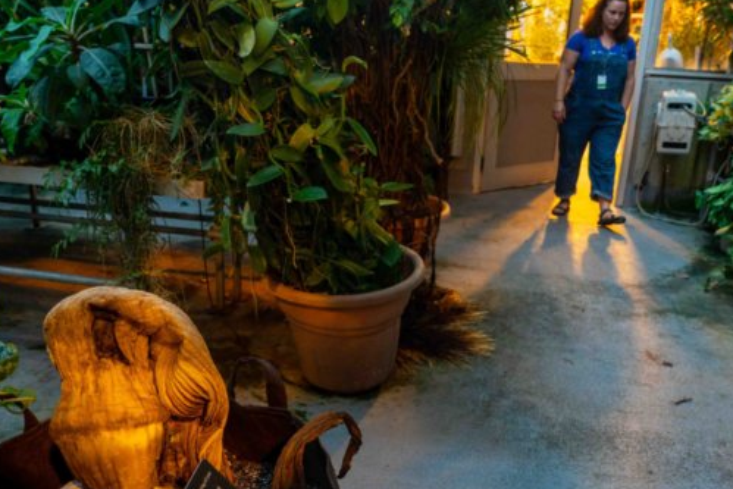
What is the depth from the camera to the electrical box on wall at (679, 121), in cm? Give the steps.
Edges: (678, 89), (673, 154)
True size across the view ≈ 39.6 cm
Apparent size = √((678 − 673)² + (154 − 89)²) = 65 px
Focal length ≈ 630 px
Depth = focal length × true size / apparent size = 630 × 39.6 / 65 = 383.8 cm
